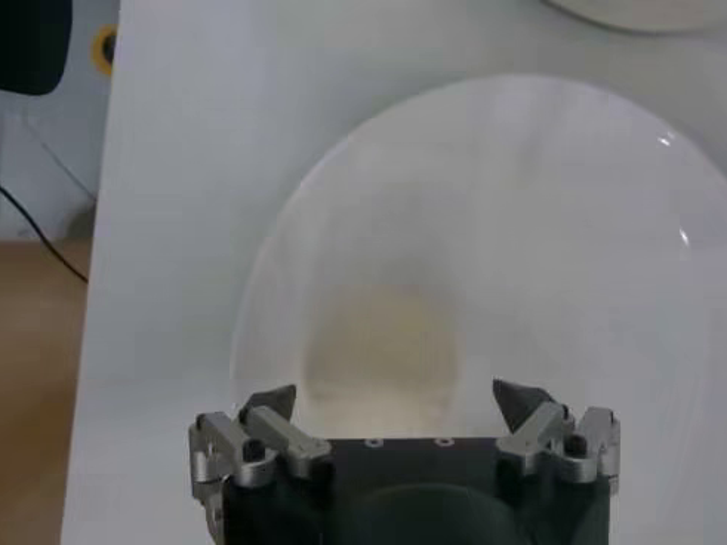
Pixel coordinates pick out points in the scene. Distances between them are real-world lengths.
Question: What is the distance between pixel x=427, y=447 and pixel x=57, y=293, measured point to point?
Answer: about 96.6 cm

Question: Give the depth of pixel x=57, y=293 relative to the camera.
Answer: about 92.0 cm

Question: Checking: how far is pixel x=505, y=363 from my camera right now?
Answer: about 27.1 cm

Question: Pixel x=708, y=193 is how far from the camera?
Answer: about 26.7 cm

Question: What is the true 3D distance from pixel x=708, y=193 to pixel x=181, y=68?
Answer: about 29.3 cm

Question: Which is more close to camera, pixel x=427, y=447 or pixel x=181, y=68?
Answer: pixel x=427, y=447

